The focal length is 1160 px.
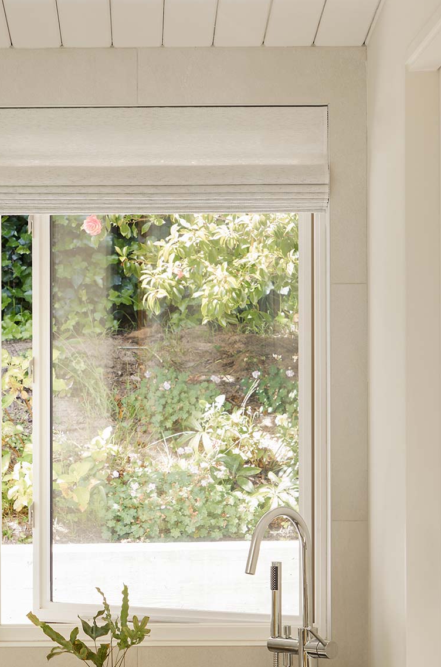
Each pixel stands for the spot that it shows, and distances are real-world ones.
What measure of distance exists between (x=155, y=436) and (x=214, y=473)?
0.71 ft

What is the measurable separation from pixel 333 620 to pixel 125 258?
4.15 ft

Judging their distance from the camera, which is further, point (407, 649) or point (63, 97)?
point (63, 97)

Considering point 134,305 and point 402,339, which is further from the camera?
point 134,305

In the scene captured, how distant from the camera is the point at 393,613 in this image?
3047 mm

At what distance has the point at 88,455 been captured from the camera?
140 inches

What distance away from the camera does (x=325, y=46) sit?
3.51m

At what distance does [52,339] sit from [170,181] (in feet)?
1.98

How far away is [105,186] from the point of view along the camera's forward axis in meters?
3.47

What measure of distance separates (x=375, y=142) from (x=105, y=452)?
48.1 inches

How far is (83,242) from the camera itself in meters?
3.59

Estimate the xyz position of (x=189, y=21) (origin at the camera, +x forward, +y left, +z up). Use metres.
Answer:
(3.33, 0.09, 0.88)

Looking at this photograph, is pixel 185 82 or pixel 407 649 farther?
pixel 185 82

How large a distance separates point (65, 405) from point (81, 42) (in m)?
1.08

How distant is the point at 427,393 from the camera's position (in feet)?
9.63

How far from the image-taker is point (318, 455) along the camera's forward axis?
3565 millimetres

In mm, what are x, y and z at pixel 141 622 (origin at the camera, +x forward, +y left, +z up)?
(3361, 231, -850)

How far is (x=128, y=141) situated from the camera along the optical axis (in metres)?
3.48

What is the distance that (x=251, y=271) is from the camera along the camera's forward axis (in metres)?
3.61

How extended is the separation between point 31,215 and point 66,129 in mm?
292

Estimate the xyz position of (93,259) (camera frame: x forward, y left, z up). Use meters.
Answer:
(3.59, 0.39, 0.23)
